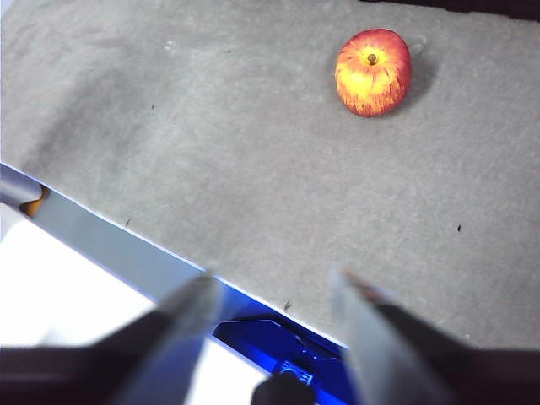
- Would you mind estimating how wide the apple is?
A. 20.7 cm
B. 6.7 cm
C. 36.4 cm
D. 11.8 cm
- B
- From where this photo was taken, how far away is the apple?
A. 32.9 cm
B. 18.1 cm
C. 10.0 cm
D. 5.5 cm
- A
